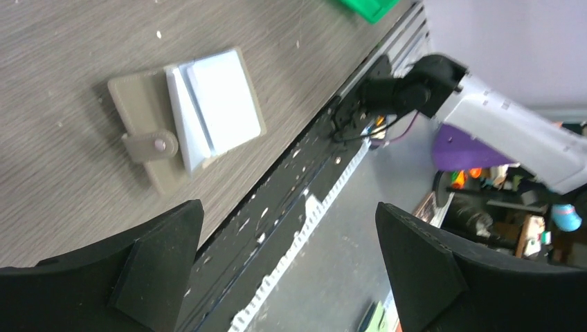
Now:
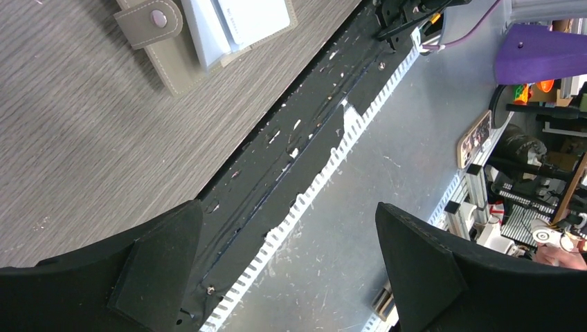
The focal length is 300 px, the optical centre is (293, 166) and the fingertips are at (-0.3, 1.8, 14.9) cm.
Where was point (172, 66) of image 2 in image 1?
[161, 172]
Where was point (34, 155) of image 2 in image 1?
[26, 250]
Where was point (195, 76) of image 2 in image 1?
[180, 179]
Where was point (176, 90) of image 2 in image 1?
[163, 189]
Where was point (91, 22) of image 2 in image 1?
[99, 137]
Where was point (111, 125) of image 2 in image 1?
[100, 220]
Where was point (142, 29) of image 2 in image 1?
[144, 150]
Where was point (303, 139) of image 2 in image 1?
[270, 225]
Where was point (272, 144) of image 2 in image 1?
[242, 231]
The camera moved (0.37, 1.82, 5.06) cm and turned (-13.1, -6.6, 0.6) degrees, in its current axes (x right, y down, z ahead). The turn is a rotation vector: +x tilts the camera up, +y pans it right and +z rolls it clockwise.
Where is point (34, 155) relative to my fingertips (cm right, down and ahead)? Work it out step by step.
In image 1: (26, 250)
Lens distortion: small
With the camera's turn undone = (26, 250) rotated by (13.1, 6.6, -0.6) degrees = (91, 178)
Parallax in x = 91 - 34 = 57 px
Pixels from centre = 91 - 293 = -202 px
Depth = (focal length * move right - pixels from centre * move ahead) / parallax = (300 * 0.37 - (-202) * 5.06) / 57 = (111 - (-1022.12)) / 57 = 1133.12 / 57 = 19.9 cm
Right of the camera: about -17.4 cm
Down from the camera: about -0.8 cm
From the fingertips = (right, down, depth) - fingertips = (-17.4, -0.8, 19.9) - (-0.3, 1.8, 14.9) = (-17.1, -2.6, 5.0) cm
Would closing now pinch that exact spot? no
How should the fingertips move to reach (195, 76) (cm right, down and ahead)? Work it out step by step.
In image 1: (180, 179)
Lens distortion: small
With the camera's turn undone = (180, 179) rotated by (13.1, 6.6, -0.6) degrees = (216, 111)
Parallax in y = 111 - 76 = 35 px
Pixels from centre = 111 - 166 = -55 px
Depth = (focal length * move down - pixels from centre * move ahead) / parallax = (300 * 1.82 - (-55) * 5.06) / 35 = (546 - (-278.3)) / 35 = 824.3 / 35 = 23.6 cm
Right of the camera = (x - centre x) * depth / focal length = (195 - 293) * 23.6 / 300 = -7.7 cm
Down from the camera = (y - centre y) * depth / focal length = (76 - 166) * 23.6 / 300 = -7.1 cm
From the fingertips = (right, down, depth) - fingertips = (-7.7, -7.1, 23.6) - (-0.3, 1.8, 14.9) = (-7.4, -8.9, 8.7) cm
Would closing now pinch that exact spot? no
